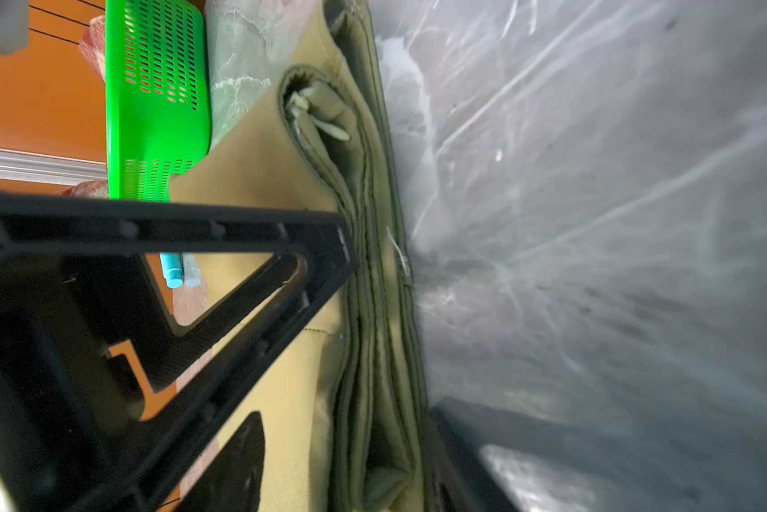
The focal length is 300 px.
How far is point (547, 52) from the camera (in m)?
0.071
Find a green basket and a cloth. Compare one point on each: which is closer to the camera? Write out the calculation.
Green basket: pixel (156, 80), depth ≈ 31.6 cm
Cloth: pixel (373, 447), depth ≈ 10.4 cm
Depths: 10.4 < 31.6
Answer: cloth
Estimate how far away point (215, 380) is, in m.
0.061
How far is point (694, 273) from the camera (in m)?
0.052
